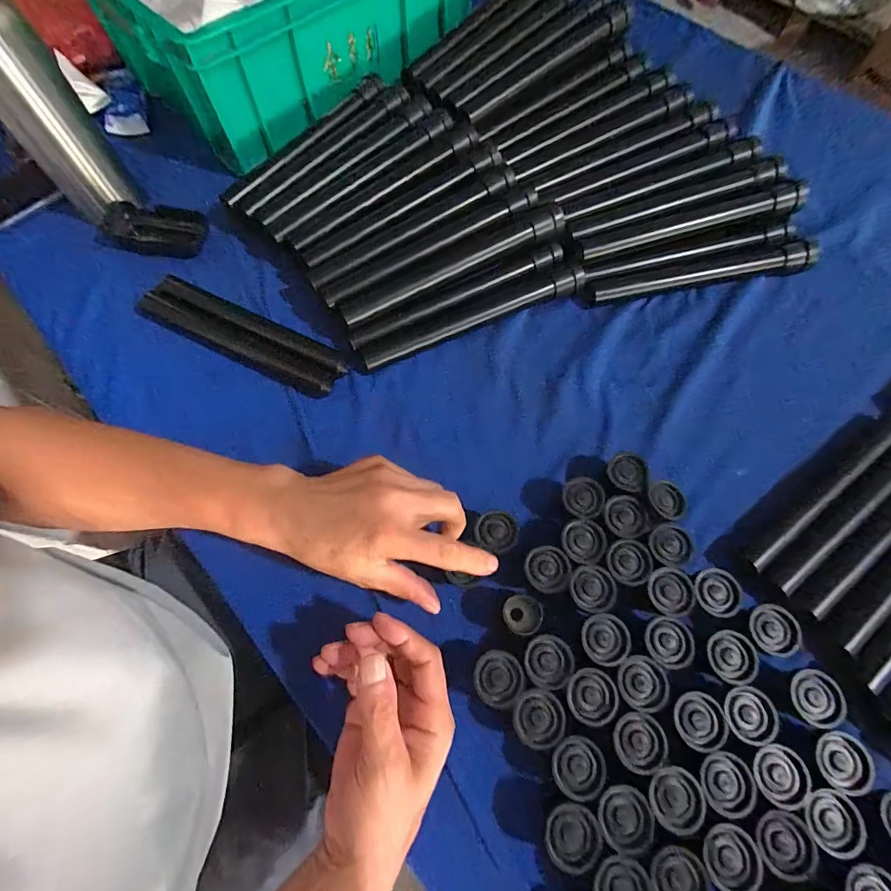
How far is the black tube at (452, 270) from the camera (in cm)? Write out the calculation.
Edges: (342, 314), (562, 212)
True size ≈ 24.5 cm
Size in the image = √((562 − 342)² + (314 − 212)²) = 242 px
Focal length ≈ 440 px
Depth = focal length × true size / size in the image = 440 × 24.5 / 242 = 44.5 cm
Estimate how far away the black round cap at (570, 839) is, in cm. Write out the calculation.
Edges: (574, 803), (574, 876)
True size ≈ 4.7 cm
Size in the image = 876 − 803 = 73 px
Depth = focal length × true size / size in the image = 440 × 4.7 / 73 = 28.3 cm
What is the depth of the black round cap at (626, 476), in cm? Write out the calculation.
Edges: (626, 452), (626, 493)
True size ≈ 3.6 cm
Size in the image = 493 − 452 = 41 px
Depth = focal length × true size / size in the image = 440 × 3.6 / 41 = 38.6 cm
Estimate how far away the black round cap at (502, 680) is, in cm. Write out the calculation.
Edges: (499, 650), (499, 710)
True size ≈ 4.4 cm
Size in the image = 710 − 650 = 60 px
Depth = focal length × true size / size in the image = 440 × 4.4 / 60 = 32.3 cm
